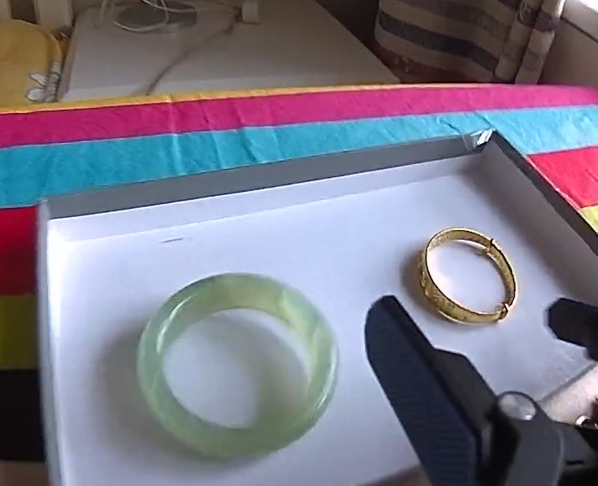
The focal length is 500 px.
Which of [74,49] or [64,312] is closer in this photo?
[64,312]

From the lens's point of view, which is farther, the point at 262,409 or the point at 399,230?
the point at 399,230

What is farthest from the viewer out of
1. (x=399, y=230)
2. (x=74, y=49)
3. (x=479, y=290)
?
(x=74, y=49)

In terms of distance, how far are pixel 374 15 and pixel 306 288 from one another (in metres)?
1.026

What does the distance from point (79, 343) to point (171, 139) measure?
0.168 meters

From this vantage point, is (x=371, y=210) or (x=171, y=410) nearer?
(x=171, y=410)

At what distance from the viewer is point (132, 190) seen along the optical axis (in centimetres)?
24.2

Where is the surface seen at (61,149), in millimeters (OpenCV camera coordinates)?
(-155, -60, 300)

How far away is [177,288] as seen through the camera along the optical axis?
0.234 m

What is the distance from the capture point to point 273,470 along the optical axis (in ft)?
0.591

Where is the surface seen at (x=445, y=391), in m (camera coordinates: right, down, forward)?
(0.027, 0.027, 0.085)

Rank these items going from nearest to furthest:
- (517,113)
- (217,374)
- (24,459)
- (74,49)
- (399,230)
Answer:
(24,459) < (217,374) < (399,230) < (517,113) < (74,49)

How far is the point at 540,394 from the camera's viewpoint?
217 millimetres

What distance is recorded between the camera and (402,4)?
777 millimetres

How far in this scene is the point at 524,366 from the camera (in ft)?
0.751

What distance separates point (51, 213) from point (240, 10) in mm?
782

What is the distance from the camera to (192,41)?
0.773 m

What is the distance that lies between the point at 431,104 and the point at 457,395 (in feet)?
1.191

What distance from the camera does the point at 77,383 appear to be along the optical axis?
0.618 feet

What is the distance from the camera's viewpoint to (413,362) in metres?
0.096

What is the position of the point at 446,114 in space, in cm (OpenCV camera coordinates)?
(12.7, -10.1, 39.8)

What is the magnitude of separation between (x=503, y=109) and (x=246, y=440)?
0.372 meters

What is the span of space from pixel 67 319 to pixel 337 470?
134 millimetres
